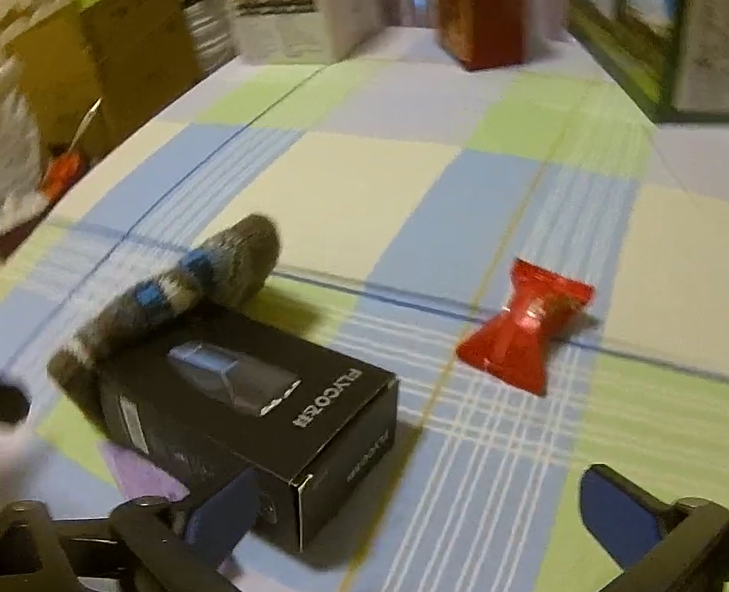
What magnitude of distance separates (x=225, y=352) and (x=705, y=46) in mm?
437

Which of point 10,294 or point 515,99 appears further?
point 515,99

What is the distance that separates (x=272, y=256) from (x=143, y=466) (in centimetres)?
12.9

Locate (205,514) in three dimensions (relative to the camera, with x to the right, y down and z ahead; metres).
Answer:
(-0.030, 0.040, 0.096)

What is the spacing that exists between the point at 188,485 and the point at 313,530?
62mm

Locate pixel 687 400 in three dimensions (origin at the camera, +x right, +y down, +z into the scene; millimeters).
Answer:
(163, 52, 251)

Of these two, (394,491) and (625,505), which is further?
(394,491)

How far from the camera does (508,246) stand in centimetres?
35.1

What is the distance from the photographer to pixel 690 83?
0.40 metres

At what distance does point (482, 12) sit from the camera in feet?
1.65

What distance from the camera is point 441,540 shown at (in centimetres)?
22.5

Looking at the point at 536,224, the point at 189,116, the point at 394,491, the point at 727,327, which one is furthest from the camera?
the point at 189,116

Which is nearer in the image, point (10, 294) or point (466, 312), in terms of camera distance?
point (466, 312)

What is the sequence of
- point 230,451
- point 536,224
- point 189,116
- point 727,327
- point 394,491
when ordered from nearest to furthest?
point 230,451 < point 394,491 < point 727,327 < point 536,224 < point 189,116

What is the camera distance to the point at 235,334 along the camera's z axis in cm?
26.5

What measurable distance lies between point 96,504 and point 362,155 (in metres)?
0.33

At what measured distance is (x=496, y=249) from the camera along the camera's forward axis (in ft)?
1.15

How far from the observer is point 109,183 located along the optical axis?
49.8 centimetres

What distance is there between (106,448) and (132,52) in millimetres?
1130

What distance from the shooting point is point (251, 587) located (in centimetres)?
21.9

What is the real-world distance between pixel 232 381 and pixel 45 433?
0.513ft

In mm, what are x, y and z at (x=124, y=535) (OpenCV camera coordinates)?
(-38, 37, 78)

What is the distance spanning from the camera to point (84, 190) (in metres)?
0.50
